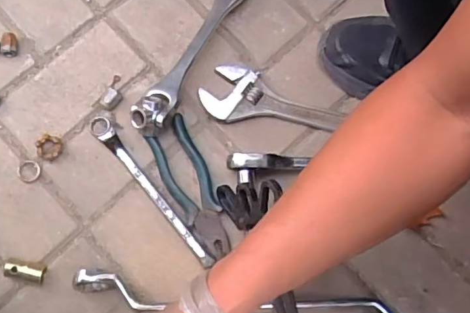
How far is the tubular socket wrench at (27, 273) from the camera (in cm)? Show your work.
Opposite edges: (2, 266), (45, 277)
Real size across the view ≈ 5.2 cm
Apparent size = √((45 − 2)² + (277 − 266)²) = 44 px
Focal length ≈ 500 px
Distance from the camera = focal length × real size ÷ apparent size = 500 × 5.2 ÷ 44 = 59.1 cm
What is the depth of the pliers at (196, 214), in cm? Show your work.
Opposite edges: (146, 133), (225, 254)
Real size across the view ≈ 17.6 cm
Apparent size = √((225 − 146)² + (254 − 133)²) = 145 px
Distance from the camera = focal length × real size ÷ apparent size = 500 × 17.6 ÷ 145 = 60.7 cm
